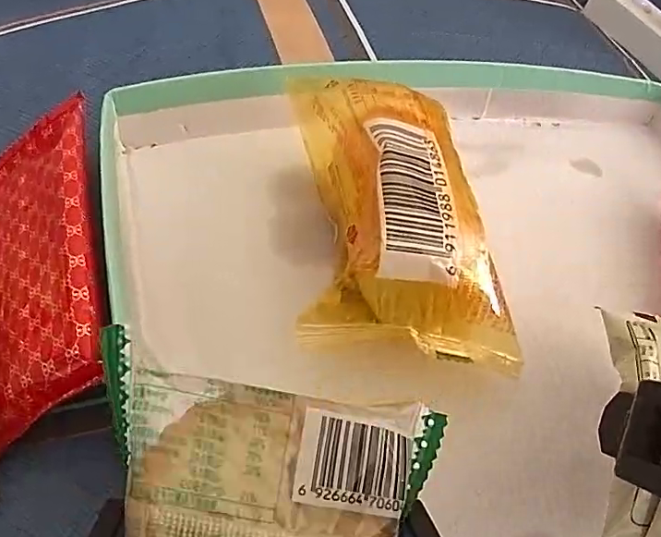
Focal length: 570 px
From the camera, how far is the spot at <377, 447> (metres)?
0.103 metres

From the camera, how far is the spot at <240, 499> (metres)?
0.092 metres

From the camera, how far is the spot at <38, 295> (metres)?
0.149 metres

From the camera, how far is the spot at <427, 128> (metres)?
0.172 metres

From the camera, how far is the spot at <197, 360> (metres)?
0.169 metres

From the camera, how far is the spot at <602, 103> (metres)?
0.267 metres

